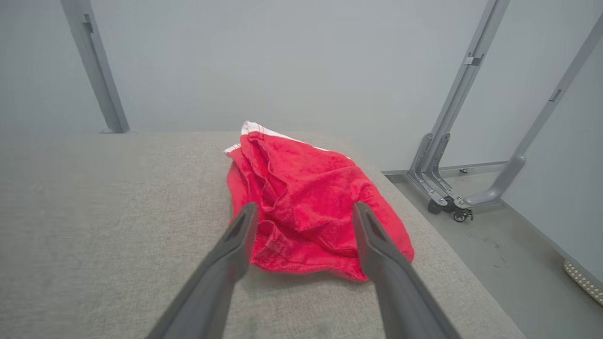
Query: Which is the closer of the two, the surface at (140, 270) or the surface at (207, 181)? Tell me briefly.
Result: I'd say the surface at (140, 270).
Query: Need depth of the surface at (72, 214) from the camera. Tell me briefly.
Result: It's about 20.0 cm away.
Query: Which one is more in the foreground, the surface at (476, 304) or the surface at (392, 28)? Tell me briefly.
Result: Looks like the surface at (476, 304).
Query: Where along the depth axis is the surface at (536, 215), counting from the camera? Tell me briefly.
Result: Approximately 66.8 cm.
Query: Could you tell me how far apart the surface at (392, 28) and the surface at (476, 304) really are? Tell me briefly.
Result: Estimated: 68.3 cm.
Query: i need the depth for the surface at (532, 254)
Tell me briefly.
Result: Depth: 72.4 cm.
